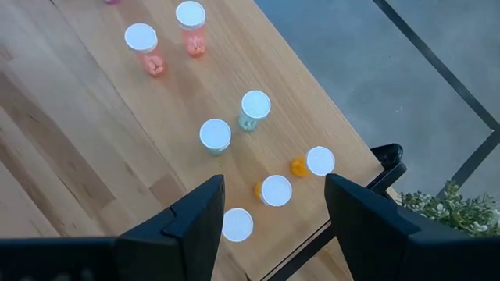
If the image is rotated 180 degrees, which side of the white cap at pixel [238, 222] does the bottle at pixel [141, 39] end up on: right or left? Answer: right
If the robot visits the white cap at pixel [238, 222] first and then the bottle at pixel [141, 39], which way does it travel between them, right or left? Answer: left
After mirroring the image top-to-bottom, which would appear higher, the bottle at pixel [141, 39] or the white cap at pixel [238, 222]? Answer: the white cap
